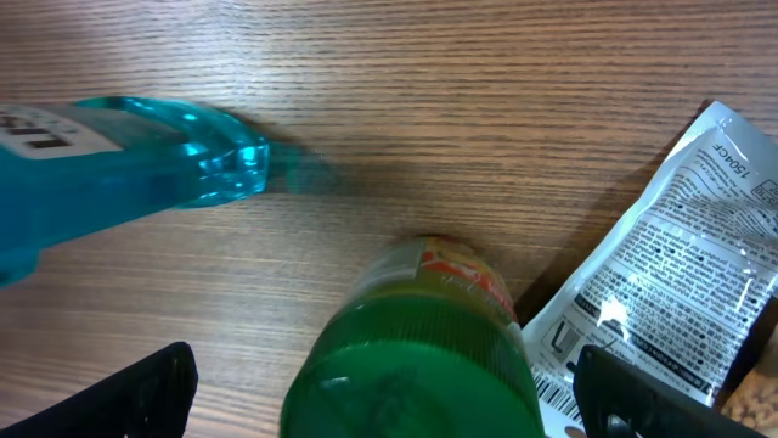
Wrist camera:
sideways move to the green jar located at column 415, row 371: right by 0.7 centimetres
side offset from the jaws to the blue bottle located at column 112, row 158: left by 6.8 centimetres
in-hand camera vertical offset from the gripper's centerline to the blue bottle located at column 112, row 158: up by 4.4 centimetres
